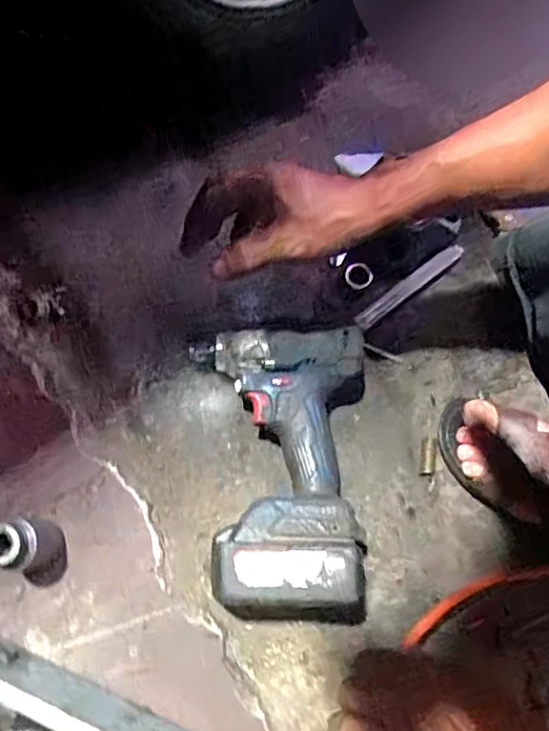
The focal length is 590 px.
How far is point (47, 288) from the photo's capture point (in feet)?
1.844

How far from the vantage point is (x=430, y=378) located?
0.591 m

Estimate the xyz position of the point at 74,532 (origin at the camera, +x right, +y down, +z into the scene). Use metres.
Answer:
(-0.173, 0.144, 0.482)

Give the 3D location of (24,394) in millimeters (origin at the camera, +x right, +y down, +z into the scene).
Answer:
(-230, 27, 521)

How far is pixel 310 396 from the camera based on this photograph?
0.497 m

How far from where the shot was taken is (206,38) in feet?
1.780

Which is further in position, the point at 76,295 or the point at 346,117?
the point at 346,117

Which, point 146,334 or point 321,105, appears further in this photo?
point 321,105

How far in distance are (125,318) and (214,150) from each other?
22.6 cm

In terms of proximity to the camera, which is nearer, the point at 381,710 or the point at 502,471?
the point at 381,710

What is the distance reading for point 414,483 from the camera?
0.537 m

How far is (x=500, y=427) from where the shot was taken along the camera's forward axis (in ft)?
1.813

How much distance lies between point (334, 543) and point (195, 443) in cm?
16.2

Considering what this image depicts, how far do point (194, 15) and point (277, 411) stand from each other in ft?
1.112

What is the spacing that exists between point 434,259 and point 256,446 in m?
0.265

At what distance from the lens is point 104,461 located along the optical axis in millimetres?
503

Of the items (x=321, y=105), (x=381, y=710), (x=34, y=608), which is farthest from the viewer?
(x=321, y=105)

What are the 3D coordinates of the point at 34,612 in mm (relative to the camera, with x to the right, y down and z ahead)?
(-202, 208, 462)

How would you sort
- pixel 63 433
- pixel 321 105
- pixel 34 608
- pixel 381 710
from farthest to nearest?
1. pixel 321 105
2. pixel 63 433
3. pixel 34 608
4. pixel 381 710

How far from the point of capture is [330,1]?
598 mm

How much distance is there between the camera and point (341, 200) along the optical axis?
41.6cm

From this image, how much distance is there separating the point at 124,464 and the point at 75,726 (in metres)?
0.208

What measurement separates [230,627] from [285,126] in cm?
53.9
